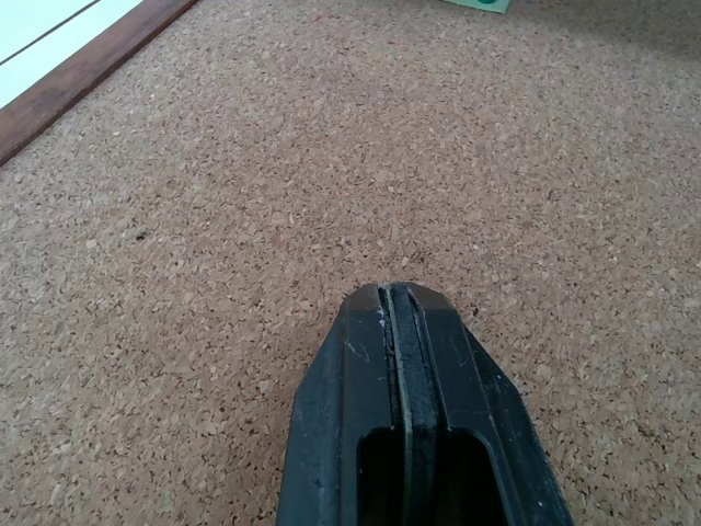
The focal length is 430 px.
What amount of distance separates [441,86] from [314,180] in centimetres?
6.3

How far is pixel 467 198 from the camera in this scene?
0.125 meters

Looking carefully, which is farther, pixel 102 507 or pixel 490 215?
pixel 490 215

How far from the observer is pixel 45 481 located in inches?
3.31

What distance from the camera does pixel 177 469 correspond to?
0.280ft

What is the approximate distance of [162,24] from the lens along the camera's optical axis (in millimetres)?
173

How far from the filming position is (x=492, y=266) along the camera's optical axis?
0.369 ft

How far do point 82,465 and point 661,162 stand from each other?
0.174 metres

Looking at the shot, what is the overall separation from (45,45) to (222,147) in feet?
0.353

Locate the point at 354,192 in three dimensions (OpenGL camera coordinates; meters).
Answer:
(0.001, 0.021, -0.125)

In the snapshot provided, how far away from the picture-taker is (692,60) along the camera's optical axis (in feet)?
0.527

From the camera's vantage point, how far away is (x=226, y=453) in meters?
0.087

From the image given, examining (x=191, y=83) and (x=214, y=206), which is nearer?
(x=214, y=206)

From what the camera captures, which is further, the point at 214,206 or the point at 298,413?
the point at 214,206

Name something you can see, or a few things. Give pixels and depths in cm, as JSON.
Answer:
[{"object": "cork board", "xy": [219, 219], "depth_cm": 11.9}]

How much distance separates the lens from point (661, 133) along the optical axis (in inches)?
5.51

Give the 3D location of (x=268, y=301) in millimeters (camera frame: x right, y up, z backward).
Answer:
(-20, -9, -106)

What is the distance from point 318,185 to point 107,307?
0.210ft
